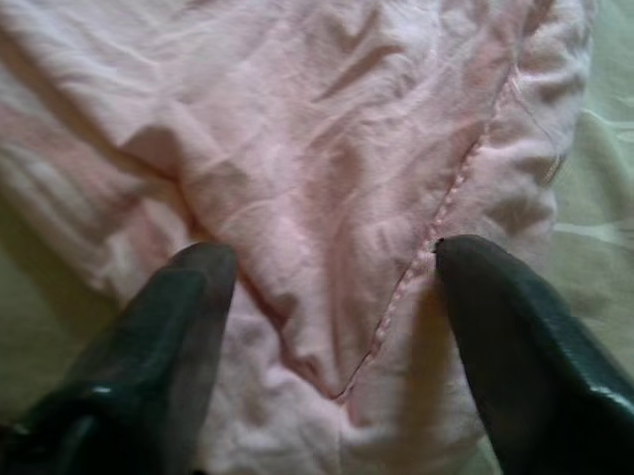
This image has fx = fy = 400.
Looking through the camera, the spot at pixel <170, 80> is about 11.0 centimeters away.
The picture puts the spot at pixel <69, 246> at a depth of 10.0 centimeters.
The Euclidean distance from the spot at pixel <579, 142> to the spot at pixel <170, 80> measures 14.0 centimeters.
